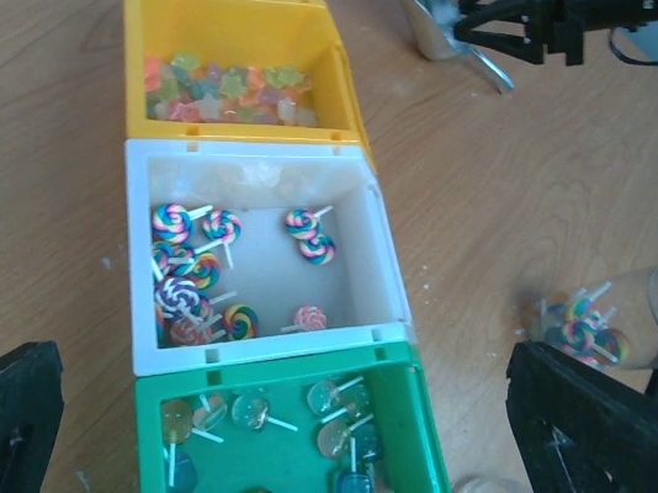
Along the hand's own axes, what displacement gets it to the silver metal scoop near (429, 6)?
Right by 5.4 inches, up by 1.8 inches and forward by 16.3 inches

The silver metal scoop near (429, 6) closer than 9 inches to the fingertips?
No

